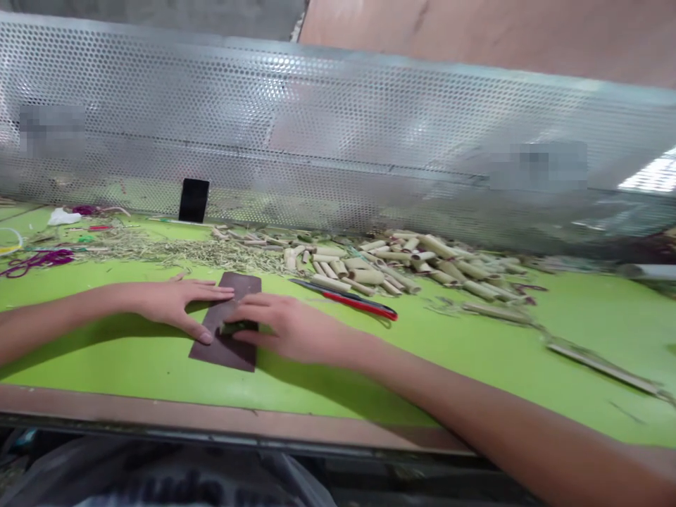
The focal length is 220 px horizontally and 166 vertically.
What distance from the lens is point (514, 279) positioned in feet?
2.768

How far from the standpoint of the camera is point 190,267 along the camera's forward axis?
36.5cm

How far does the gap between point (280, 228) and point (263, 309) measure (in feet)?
1.764

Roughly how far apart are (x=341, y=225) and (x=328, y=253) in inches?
13.11

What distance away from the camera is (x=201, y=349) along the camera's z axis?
0.231 m

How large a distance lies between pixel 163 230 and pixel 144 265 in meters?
0.211

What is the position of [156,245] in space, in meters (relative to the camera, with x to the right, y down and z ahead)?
(-0.367, -0.024, 0.386)

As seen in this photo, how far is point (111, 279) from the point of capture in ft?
0.820

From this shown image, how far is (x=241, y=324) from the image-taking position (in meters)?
0.271

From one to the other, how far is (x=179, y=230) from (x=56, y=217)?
0.971ft

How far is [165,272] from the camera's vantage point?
32.4cm

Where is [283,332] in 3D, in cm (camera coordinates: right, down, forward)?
(-5.1, 11.1, 24.5)

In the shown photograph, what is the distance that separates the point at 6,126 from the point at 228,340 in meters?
0.956

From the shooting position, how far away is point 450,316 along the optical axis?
1.778 ft

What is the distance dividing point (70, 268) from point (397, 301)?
23.53 inches

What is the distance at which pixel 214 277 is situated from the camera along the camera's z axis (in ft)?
1.204

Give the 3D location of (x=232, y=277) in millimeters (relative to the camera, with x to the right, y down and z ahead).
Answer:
(-176, 62, 388)

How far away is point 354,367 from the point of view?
0.254 meters
